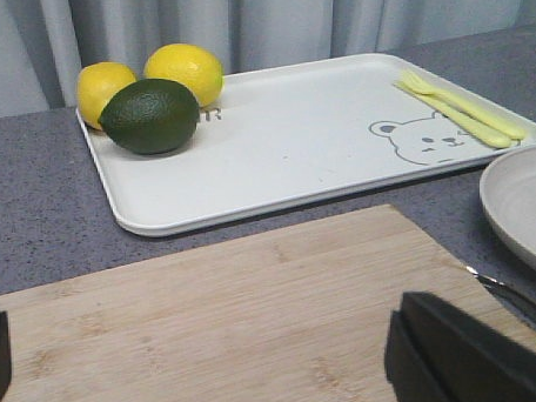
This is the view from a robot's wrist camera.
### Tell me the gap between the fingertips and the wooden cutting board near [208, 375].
17.5 centimetres

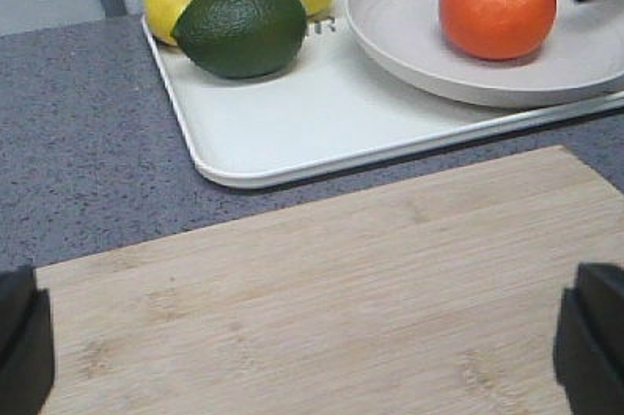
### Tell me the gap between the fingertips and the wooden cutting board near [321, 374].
17.4 centimetres

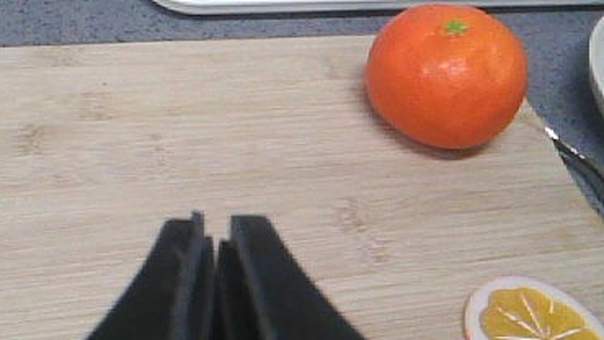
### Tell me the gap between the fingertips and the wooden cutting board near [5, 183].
22.5 centimetres

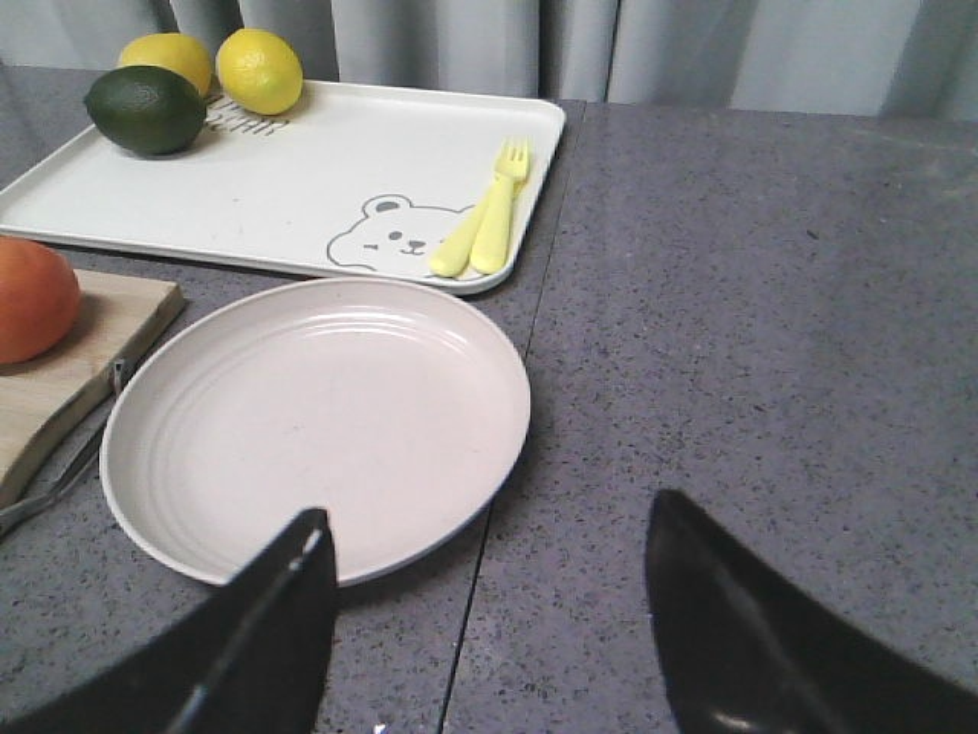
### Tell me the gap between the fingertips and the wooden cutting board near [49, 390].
34.6 centimetres

